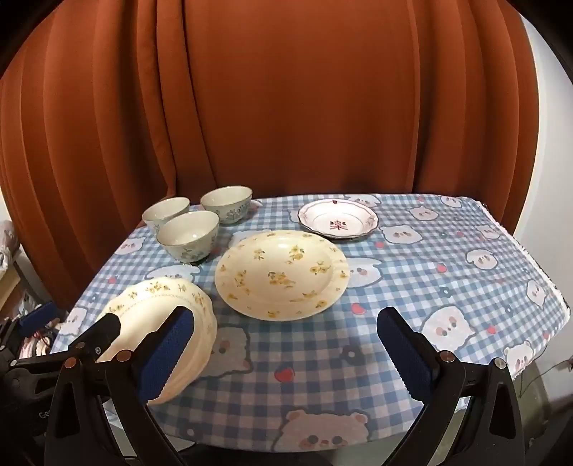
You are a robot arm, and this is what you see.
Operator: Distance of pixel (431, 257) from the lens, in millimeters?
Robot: 375 mm.
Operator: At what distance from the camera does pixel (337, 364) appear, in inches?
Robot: 9.1 in.
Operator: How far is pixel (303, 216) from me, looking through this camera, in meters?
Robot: 0.470 m.
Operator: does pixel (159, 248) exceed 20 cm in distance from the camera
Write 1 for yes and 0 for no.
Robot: 1
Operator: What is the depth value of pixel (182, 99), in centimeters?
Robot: 42.0 cm.
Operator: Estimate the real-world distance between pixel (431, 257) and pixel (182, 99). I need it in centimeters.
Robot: 67.8 cm.
